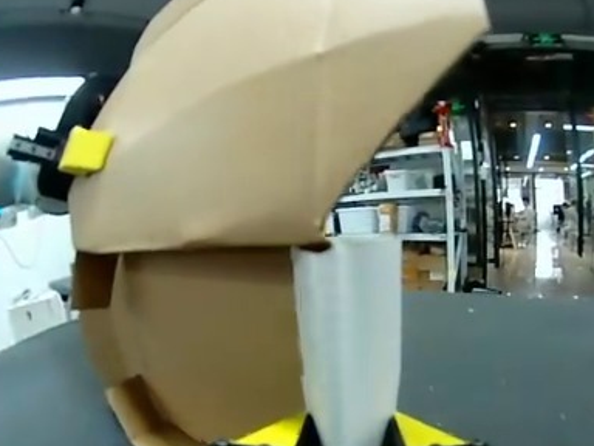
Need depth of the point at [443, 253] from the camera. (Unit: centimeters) 250.2 centimeters
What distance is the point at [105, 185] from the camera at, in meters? 0.147 meters
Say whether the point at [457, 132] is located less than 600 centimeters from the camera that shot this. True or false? True
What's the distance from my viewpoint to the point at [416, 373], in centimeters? 25.7 centimeters
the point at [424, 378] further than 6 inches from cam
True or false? True
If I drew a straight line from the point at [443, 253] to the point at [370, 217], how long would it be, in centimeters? 69.7 centimeters
